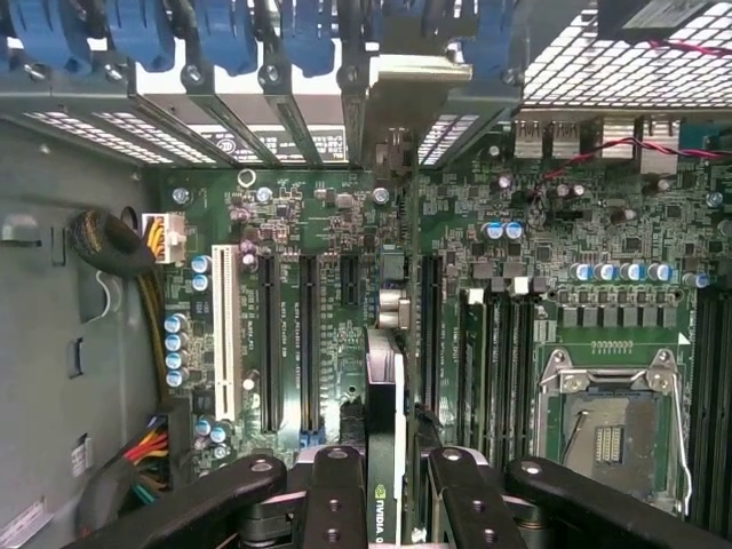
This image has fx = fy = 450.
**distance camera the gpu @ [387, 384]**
around 5.1 in

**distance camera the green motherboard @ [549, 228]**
around 9.0 in

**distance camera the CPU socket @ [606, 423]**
around 9.2 in

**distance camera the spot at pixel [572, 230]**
around 9.0 in

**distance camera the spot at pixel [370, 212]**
around 9.0 in

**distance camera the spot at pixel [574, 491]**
around 3.5 in

